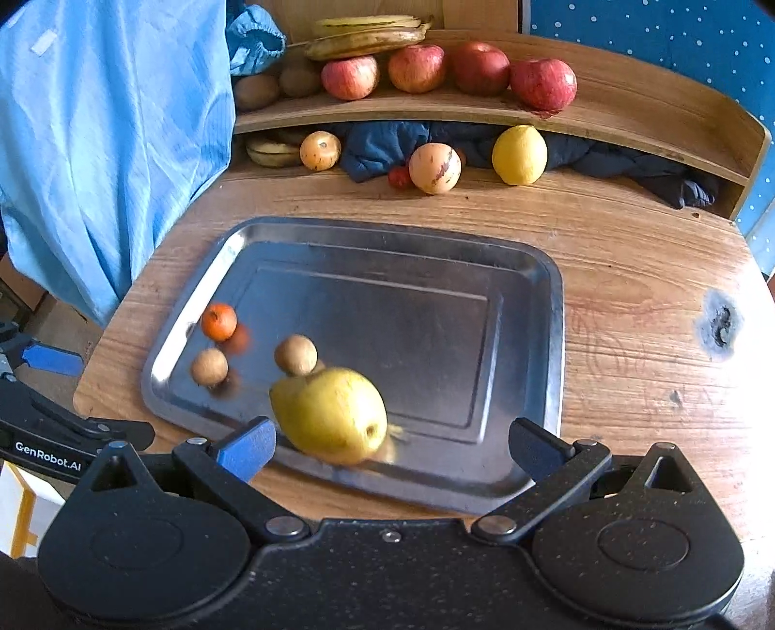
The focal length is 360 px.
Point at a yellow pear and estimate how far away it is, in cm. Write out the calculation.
Pixel: (332, 414)
Endpoints: (319, 370), (342, 465)
Size in pixels = sqrt((342 - 319)^2 + (465 - 370)^2) = 98 px
True size ≈ 5.1 cm
Distance = focal length * true size / size in pixels = 360 * 5.1 / 98 = 18.7 cm
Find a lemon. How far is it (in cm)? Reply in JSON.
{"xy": [520, 156], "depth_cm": 29.2}
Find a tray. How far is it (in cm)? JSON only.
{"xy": [450, 322], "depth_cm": 25.1}
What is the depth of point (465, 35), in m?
0.303
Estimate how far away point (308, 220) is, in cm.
30.7
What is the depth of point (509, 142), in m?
0.295
